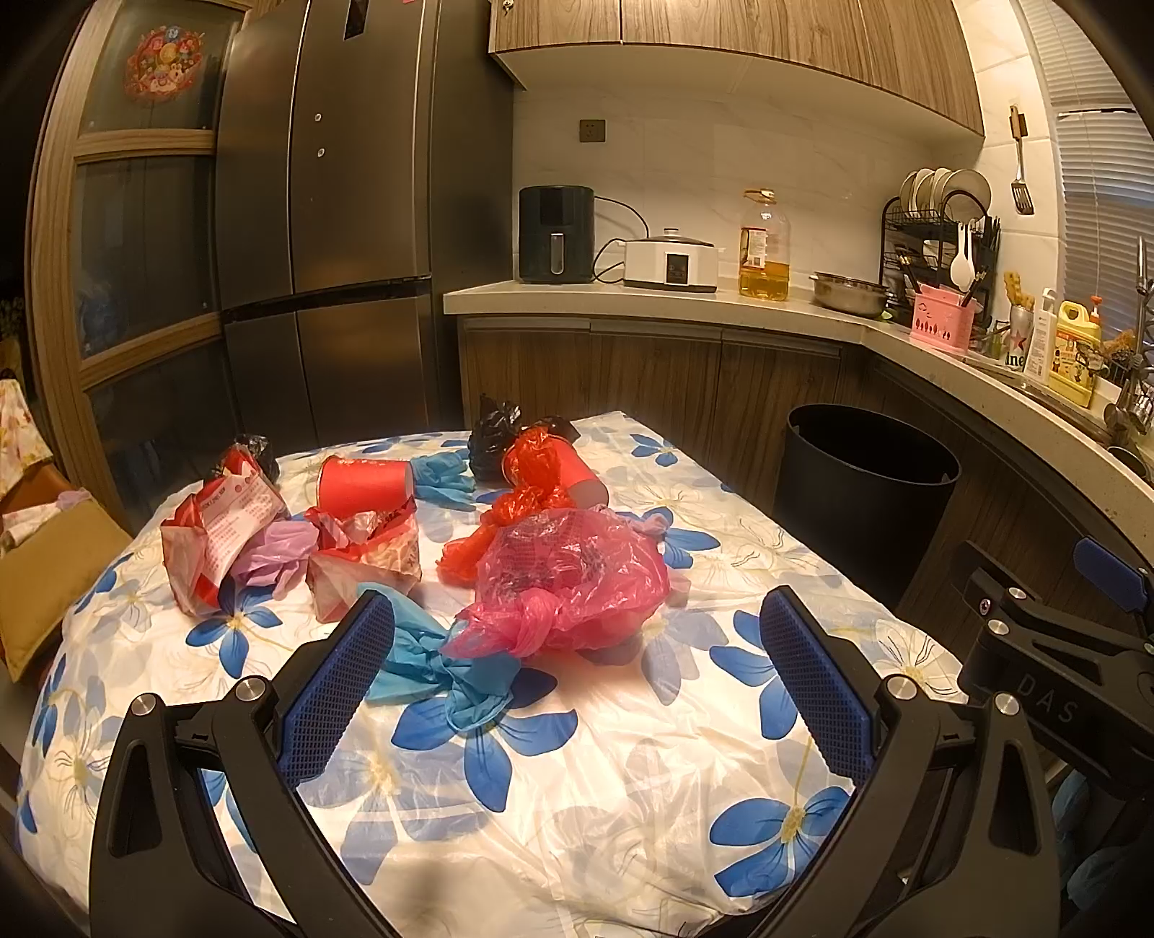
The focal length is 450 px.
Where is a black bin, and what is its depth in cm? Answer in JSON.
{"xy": [863, 493], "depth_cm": 36.0}
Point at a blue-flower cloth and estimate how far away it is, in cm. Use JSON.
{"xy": [550, 793], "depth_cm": 18.9}
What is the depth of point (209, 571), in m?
0.239
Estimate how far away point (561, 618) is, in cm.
22.9
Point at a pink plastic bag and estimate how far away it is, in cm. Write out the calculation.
Position in the image: (567, 578)
Edges: (476, 591), (665, 567)
Span in pixels = √((665 − 476)² + (591 − 567)²) = 191 px
Actual span ≈ 10.8 cm
Distance from the camera = focal length × actual span ÷ span in pixels = 450 × 10.8 ÷ 191 = 25.4 cm
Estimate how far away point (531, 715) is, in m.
0.234
